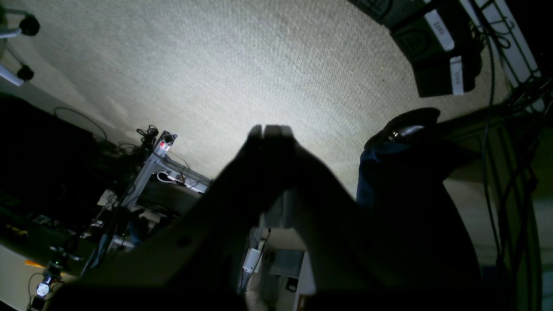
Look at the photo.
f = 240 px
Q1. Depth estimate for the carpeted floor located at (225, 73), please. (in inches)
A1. It's 27.8 in away.

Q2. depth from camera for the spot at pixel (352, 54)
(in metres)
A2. About 0.556 m from the camera.

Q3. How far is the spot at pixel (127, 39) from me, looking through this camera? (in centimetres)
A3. Looks like 68.7 cm.

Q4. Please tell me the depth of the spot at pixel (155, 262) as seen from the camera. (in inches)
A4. Somewhere near 2.0 in.

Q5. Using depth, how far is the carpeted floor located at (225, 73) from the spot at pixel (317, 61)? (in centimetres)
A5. Around 27.9 cm.

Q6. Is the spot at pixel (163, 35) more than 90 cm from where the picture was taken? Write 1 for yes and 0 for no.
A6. 0

